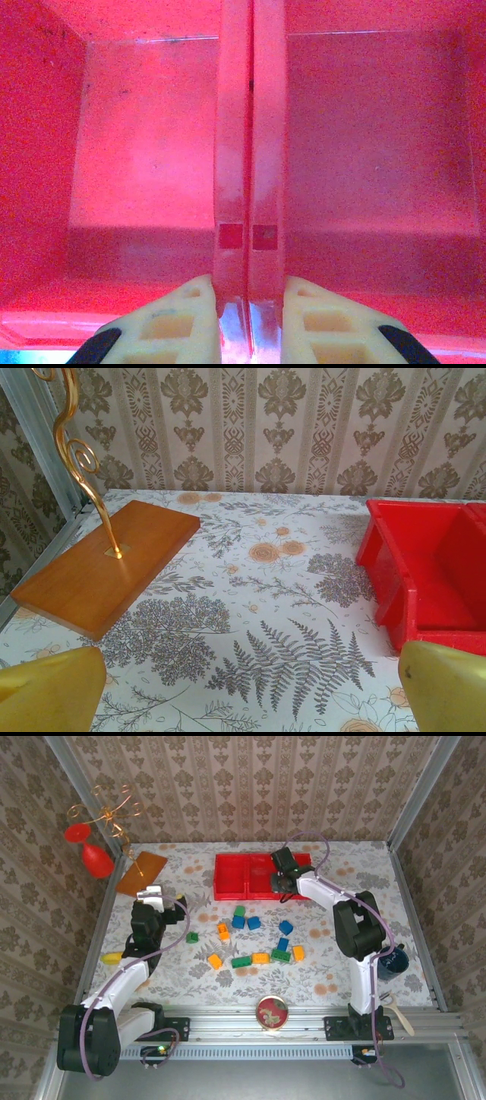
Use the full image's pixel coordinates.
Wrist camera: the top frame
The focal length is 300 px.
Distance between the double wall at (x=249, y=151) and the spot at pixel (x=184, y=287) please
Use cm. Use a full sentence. The double wall at (x=249, y=151) and the spot at pixel (x=184, y=287) sit about 4.3 cm from each other.
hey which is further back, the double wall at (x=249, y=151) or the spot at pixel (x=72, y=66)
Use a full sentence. Of the double wall at (x=249, y=151) and the spot at pixel (x=72, y=66), the camera is farther from the spot at pixel (x=72, y=66).
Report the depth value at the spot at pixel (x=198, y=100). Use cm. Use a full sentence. The photo places the spot at pixel (x=198, y=100) at a depth of 17.2 cm.
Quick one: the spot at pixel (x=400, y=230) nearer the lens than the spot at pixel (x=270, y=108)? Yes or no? No.
